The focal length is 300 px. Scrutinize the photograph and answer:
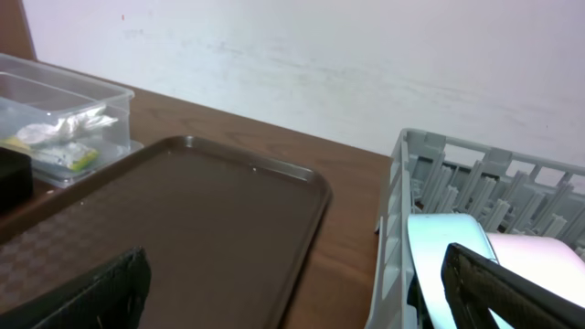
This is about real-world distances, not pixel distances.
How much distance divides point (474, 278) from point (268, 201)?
1.133ft

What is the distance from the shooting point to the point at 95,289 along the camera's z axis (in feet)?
0.23

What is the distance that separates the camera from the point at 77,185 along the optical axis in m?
0.37

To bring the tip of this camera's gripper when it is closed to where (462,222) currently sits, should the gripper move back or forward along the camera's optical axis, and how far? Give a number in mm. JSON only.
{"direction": "forward", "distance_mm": 131}

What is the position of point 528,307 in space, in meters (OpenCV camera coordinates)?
(0.050, 0.030, 0.062)

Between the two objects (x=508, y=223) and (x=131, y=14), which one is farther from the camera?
(x=131, y=14)

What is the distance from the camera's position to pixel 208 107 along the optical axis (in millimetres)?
705

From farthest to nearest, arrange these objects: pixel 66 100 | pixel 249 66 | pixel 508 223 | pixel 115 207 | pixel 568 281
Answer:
pixel 249 66 > pixel 66 100 > pixel 508 223 > pixel 115 207 > pixel 568 281

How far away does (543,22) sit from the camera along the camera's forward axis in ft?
1.45

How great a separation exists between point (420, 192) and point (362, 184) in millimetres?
90

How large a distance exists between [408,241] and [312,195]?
0.22m

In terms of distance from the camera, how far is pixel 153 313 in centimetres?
25.7

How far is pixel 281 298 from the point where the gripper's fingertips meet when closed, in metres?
0.21

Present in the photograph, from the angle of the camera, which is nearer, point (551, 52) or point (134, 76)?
point (551, 52)

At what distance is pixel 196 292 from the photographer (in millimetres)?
280

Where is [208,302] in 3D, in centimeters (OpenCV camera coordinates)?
(-7.5, 12.8, 27.3)

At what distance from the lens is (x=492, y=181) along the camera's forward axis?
1.443ft

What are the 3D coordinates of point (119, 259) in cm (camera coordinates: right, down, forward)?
(-4.8, 2.7, 8.2)

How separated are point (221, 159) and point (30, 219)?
253 mm

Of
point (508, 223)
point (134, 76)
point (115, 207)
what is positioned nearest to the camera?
point (115, 207)

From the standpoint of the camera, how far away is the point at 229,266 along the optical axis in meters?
0.31

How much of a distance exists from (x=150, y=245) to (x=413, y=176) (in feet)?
1.24

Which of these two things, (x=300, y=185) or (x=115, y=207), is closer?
(x=115, y=207)

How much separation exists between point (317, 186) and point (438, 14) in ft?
1.13

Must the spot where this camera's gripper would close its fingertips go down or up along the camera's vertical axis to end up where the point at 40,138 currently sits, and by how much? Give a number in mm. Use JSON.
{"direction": "up", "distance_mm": 68}

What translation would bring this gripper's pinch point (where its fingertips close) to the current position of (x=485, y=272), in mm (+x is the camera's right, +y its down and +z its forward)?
(50, -7, -20)

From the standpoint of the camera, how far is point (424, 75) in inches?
20.55
